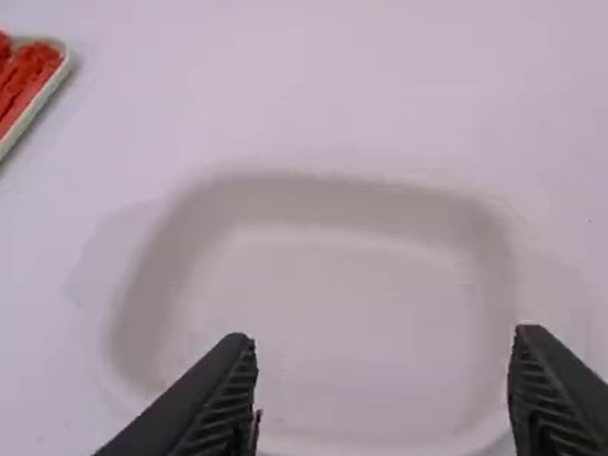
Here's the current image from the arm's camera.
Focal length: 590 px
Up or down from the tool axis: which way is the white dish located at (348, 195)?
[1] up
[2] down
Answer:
2
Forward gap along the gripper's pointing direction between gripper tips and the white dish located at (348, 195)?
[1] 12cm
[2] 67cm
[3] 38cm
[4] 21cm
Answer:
4
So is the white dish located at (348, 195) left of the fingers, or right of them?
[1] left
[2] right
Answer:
1
